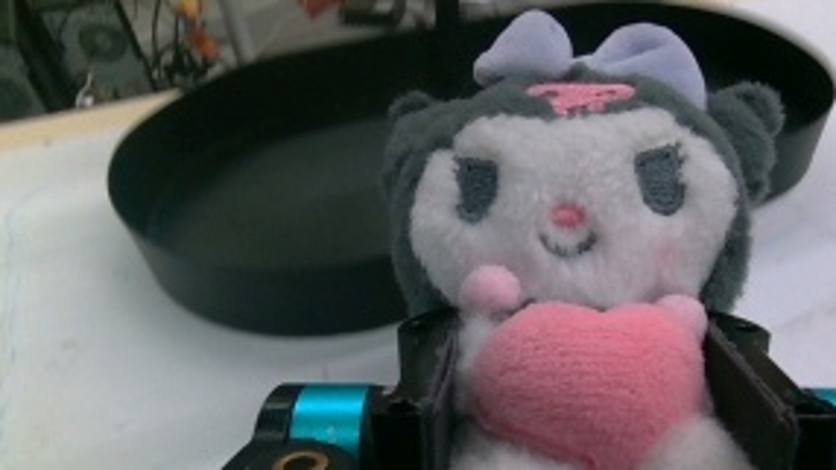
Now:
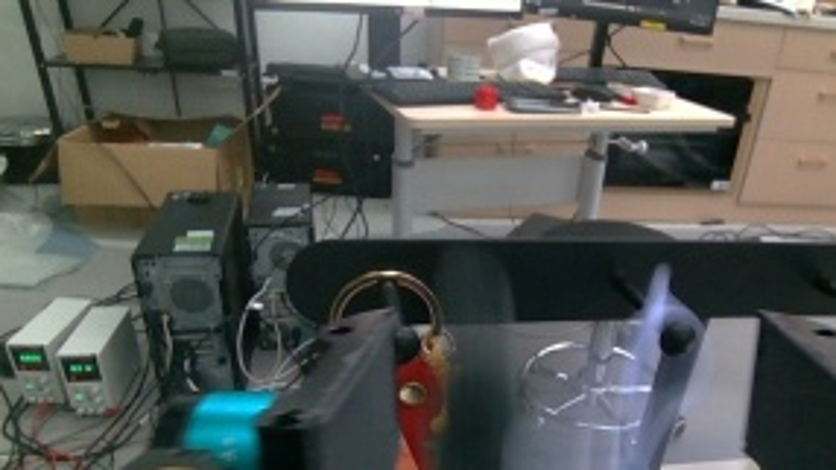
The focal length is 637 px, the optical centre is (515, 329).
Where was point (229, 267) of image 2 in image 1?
[35, 62]
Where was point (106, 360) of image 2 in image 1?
out of view
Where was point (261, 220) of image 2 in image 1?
[51, 1]
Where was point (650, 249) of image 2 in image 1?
moved
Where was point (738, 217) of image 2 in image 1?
out of view
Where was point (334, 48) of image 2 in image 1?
out of view
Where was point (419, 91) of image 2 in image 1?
out of view
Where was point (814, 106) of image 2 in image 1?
out of view
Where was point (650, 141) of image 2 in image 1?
out of view
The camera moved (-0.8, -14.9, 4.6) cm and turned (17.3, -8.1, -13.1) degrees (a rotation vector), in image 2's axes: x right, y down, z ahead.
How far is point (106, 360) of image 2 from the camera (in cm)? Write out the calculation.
In image 1: out of view, so can't triangulate
Depth ≈ 132.7 cm
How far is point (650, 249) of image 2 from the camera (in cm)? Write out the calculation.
In image 1: it moved, so can't triangulate
Depth ≈ 18.1 cm
